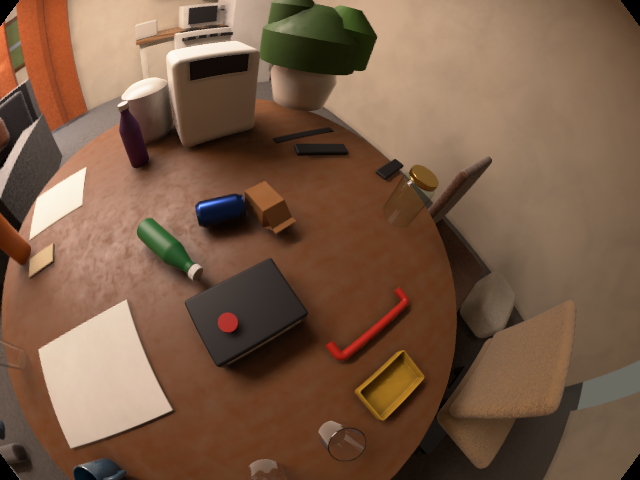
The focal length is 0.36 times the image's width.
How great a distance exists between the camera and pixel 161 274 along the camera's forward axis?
0.438 meters

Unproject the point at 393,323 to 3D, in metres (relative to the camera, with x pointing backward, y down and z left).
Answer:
(-0.506, 0.198, -0.174)

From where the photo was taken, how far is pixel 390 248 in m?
0.624

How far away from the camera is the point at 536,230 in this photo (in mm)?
1271

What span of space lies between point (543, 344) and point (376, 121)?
2.328m

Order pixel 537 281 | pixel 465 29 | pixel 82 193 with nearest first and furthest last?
pixel 82 193 < pixel 465 29 < pixel 537 281

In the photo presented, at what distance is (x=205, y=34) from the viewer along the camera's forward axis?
1.736 meters

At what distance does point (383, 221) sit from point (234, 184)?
1.479ft

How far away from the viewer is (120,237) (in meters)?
0.449

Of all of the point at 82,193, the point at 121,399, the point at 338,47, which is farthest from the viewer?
the point at 338,47

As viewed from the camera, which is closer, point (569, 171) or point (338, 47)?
point (338, 47)

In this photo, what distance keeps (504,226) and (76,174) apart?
266.8cm

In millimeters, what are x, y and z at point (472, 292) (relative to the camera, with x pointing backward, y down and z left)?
(-1443, 392, -1140)

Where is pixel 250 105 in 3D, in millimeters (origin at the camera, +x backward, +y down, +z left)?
(-680, -462, 239)

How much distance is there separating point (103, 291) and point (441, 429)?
65.00 inches

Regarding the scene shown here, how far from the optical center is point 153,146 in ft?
2.108

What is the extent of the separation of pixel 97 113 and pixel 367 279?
13.080 ft

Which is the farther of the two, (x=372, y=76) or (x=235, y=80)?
(x=372, y=76)

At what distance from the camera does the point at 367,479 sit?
0.290 meters

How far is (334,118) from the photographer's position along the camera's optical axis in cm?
250.5

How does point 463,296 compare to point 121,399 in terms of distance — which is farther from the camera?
point 463,296

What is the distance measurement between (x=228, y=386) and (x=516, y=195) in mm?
2072

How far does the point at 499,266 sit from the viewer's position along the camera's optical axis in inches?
65.73
